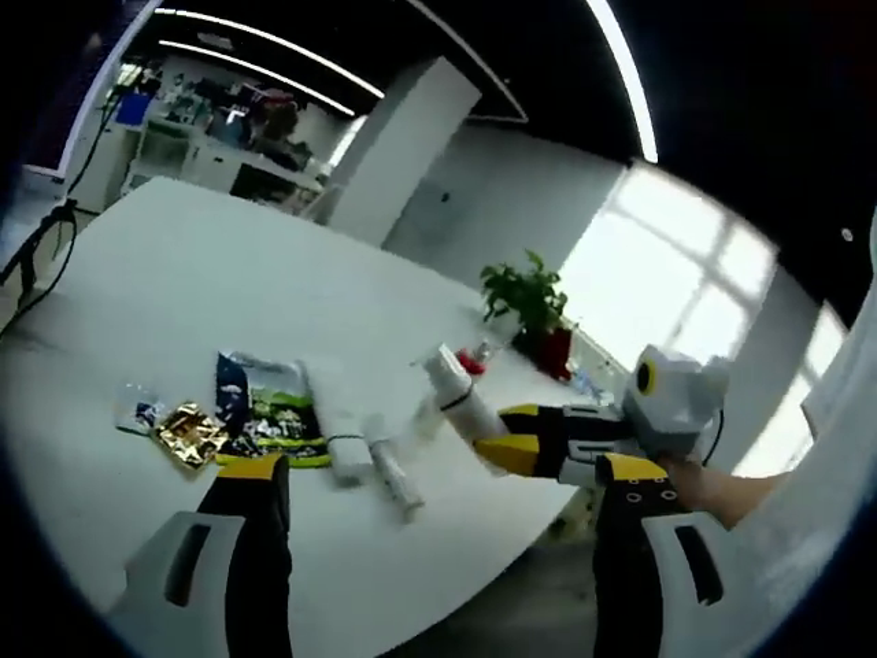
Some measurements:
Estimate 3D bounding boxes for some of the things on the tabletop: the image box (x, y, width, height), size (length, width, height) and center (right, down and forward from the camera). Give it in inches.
1. white tube: [306, 361, 67, 123]; [7.0, 1.9, 1.2]; [-4.7, 3.8, 12.4] in

